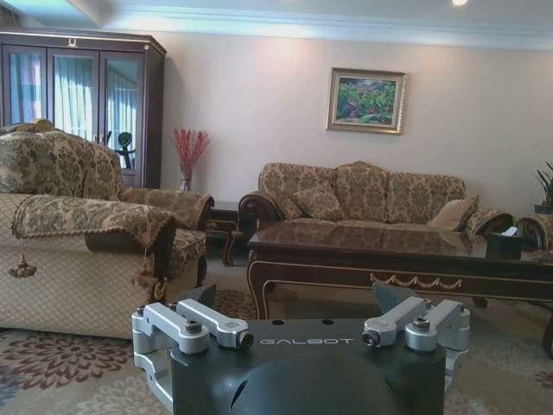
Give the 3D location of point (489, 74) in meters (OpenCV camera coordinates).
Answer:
(2.191, -1.442, 3.516)

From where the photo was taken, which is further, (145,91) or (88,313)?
(145,91)

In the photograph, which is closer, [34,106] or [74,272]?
[74,272]

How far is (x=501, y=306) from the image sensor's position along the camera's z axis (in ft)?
7.996

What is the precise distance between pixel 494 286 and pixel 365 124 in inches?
92.15

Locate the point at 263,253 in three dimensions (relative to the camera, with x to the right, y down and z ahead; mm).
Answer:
(-77, 200, 1684)

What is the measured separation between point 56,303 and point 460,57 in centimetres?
405.2

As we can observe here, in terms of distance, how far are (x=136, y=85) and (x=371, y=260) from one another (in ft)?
9.358

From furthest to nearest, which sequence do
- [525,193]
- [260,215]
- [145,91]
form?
[525,193]
[145,91]
[260,215]

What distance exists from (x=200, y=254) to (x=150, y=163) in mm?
1775

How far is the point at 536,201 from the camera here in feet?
11.863

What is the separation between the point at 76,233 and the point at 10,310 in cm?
56.9

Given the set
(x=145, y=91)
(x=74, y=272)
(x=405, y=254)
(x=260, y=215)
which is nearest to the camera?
(x=74, y=272)

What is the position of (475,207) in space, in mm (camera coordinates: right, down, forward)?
(1683, -46, 2901)

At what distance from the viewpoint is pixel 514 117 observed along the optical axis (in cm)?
354.7

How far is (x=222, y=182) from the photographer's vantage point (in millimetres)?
3719

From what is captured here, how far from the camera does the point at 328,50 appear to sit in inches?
139.68

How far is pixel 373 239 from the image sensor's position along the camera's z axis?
78.01 inches

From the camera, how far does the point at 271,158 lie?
3681mm

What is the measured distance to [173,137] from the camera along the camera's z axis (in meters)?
3.688

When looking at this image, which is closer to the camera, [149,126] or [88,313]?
[88,313]

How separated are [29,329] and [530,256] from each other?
252.9 centimetres

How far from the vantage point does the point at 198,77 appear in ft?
11.871
